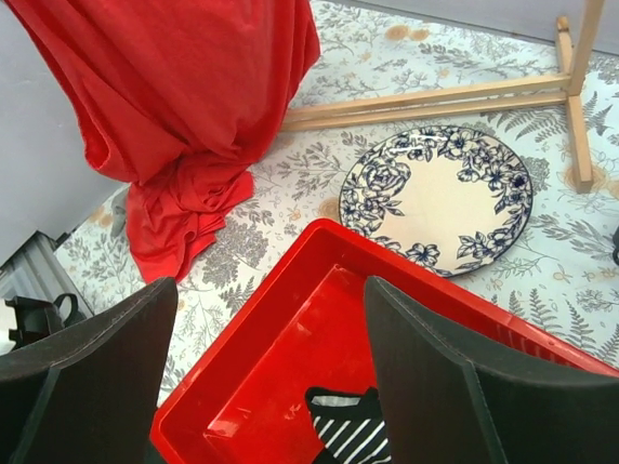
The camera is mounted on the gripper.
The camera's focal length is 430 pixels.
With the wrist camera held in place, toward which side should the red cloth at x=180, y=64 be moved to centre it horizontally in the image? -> right
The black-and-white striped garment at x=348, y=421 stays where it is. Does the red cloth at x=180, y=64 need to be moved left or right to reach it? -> right
